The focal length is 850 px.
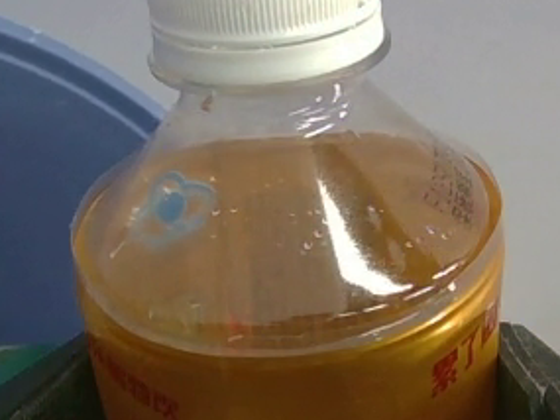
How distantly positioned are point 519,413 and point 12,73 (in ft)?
0.695

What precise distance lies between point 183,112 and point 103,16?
1.036ft

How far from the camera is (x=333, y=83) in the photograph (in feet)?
0.379

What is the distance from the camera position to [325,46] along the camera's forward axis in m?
0.109

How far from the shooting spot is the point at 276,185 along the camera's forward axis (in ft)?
0.379

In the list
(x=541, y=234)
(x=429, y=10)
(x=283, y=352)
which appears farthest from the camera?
(x=541, y=234)

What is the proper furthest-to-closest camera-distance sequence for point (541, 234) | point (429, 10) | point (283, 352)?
point (541, 234) → point (429, 10) → point (283, 352)

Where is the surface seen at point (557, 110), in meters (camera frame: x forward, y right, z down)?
(0.503, 0.167, -0.060)

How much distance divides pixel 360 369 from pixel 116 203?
0.044 m

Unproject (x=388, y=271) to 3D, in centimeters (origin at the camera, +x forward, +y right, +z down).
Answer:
(11.1, 1.4, 0.8)

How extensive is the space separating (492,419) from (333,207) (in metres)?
0.043

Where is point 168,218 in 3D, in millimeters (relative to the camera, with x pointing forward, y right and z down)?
(119, -15, 1)

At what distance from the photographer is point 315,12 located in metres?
0.107

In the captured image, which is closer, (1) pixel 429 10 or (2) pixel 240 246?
(2) pixel 240 246

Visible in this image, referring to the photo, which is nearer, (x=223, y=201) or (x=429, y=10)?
(x=223, y=201)

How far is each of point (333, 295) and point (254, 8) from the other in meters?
0.037

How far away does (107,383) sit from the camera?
12.5cm

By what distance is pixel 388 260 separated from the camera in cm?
11.2

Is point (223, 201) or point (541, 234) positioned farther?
point (541, 234)

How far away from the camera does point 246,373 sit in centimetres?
10.8

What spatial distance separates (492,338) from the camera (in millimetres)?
122

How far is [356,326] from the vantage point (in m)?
0.107
